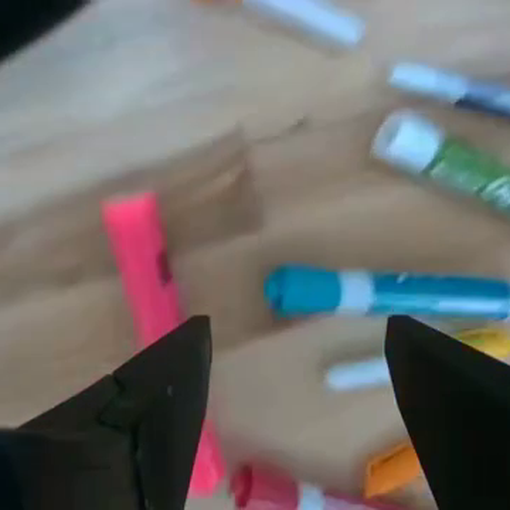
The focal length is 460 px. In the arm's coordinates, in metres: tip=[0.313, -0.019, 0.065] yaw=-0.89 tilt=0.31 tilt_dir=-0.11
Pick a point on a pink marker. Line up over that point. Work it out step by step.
Pink marker: at (146, 285)
Spot straight below the gripper: (243, 281)
Error right in the picture ≈ -0.039 m
Error up in the picture ≈ 0.002 m
Picture right, in the arm's axes = (cos(yaw), sin(yaw)) = (cos(-0.89), sin(-0.89)) = (0.629, -0.777)
Picture up, in the arm's axes = (-sin(yaw), cos(yaw)) = (0.777, 0.629)
Move = error right × picture right + error up × picture up = -0.039 × (0.629, -0.777) + 0.002 × (0.777, 0.629) = (-0.023, 0.032) m
New position = tip + move = (0.313, -0.019) + (-0.023, 0.032) = (0.290, 0.013) m
Distance to move = √((-0.023)² + 0.032²) = 0.039 m
Lined up already (within 0.02 m)? 0.039 ≥ 0.02, so no
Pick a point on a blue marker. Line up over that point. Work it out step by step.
Blue marker: at (400, 296)
Spot straight below the gripper: (243, 281)
Error right in the picture ≈ 0.062 m
Error up in the picture ≈ -0.006 m
Picture right, in the arm's axes = (cos(yaw), sin(yaw)) = (cos(-0.89), sin(-0.89)) = (0.629, -0.777)
Picture up, in the arm's axes = (-sin(yaw), cos(yaw)) = (0.777, 0.629)
Move = error right × picture right + error up × picture up = 0.062 × (0.629, -0.777) + (-0.006) × (0.777, 0.629) = (0.034, -0.052) m
New position = tip + move = (0.313, -0.019) + (0.034, -0.052) = (0.347, -0.071) m
Distance to move = √(0.034² + (-0.052)²) = 0.062 m
Lined up already (within 0.02 m)? 0.062 ≥ 0.02, so no
